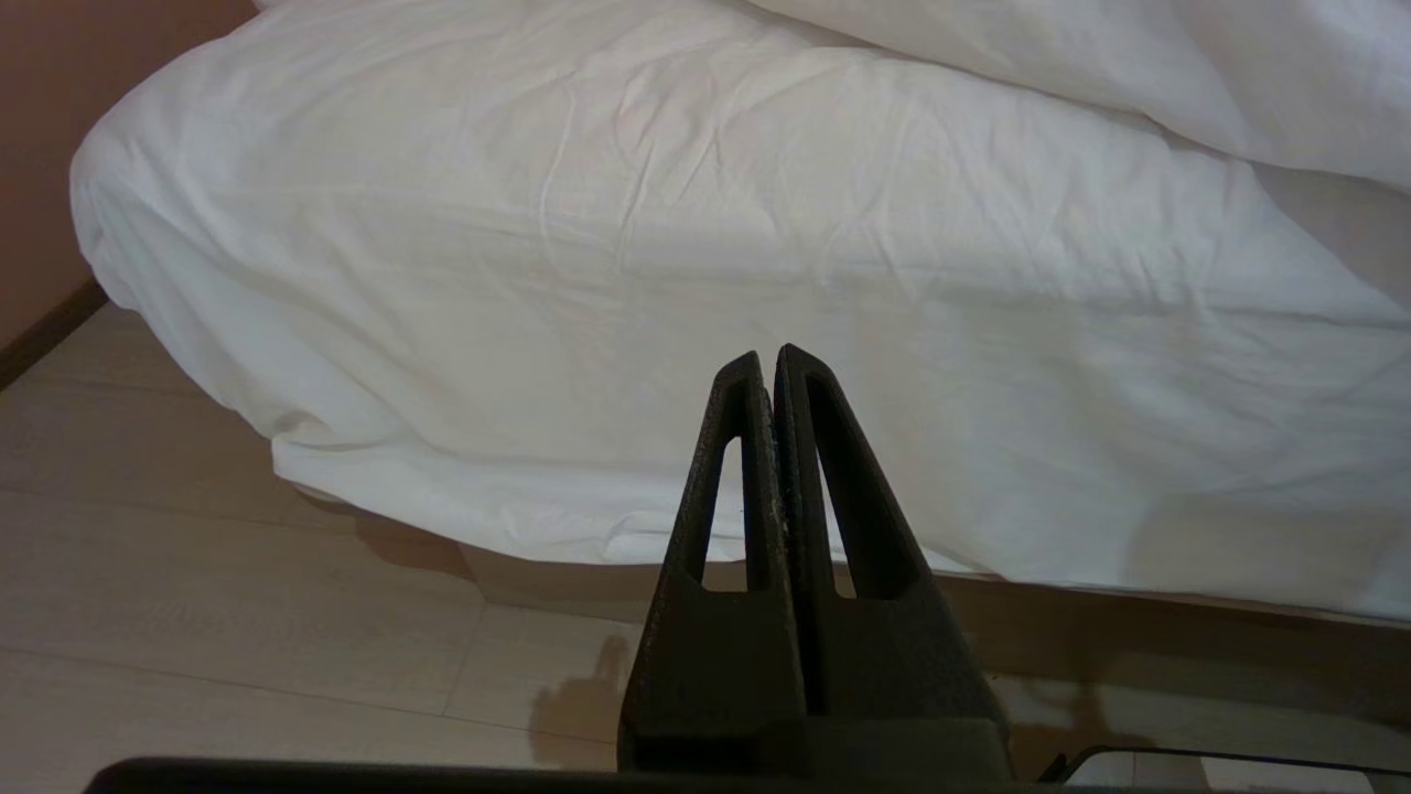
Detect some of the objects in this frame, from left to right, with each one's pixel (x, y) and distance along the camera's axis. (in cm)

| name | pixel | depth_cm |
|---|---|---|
| white duvet | [483, 272] | 42.0 |
| white bed sheet | [1318, 85] | 33.1 |

